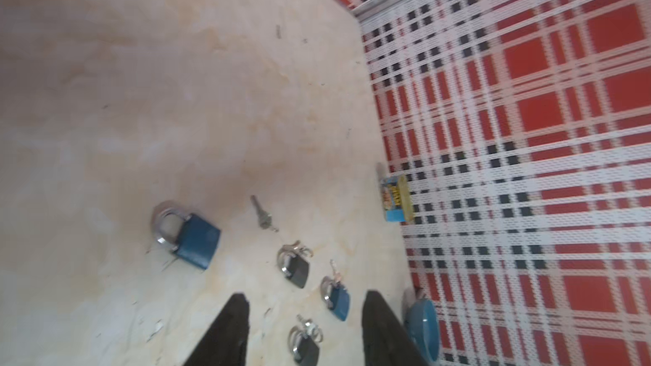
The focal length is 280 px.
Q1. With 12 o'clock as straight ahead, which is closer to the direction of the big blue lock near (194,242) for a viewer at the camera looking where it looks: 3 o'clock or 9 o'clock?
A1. 9 o'clock

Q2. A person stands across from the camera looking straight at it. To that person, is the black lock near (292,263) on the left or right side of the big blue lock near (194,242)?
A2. left

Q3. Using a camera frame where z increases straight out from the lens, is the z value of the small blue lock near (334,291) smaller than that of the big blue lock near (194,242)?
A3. no

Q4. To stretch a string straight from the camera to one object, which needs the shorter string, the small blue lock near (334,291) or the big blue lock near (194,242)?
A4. the big blue lock

